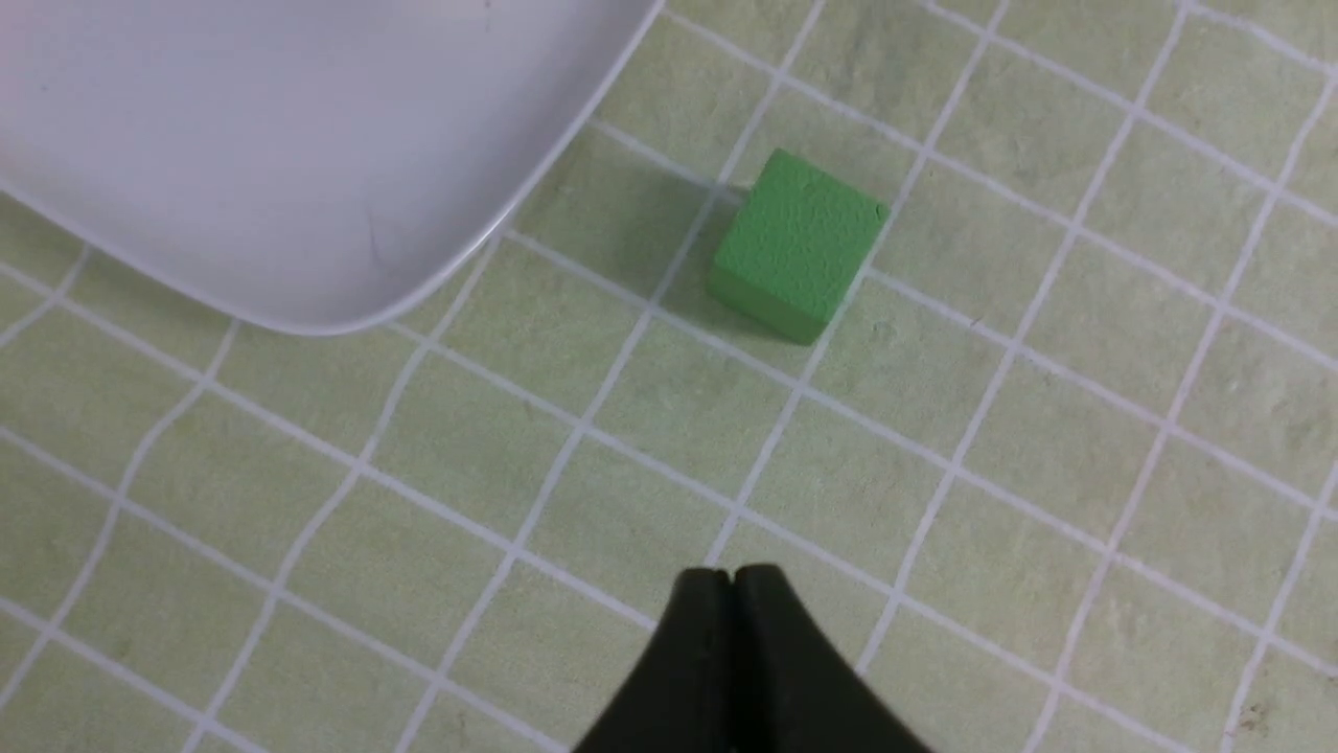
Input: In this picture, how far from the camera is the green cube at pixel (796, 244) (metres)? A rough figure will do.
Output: About 0.24 m
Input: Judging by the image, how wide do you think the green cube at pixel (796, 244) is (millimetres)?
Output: About 34 mm
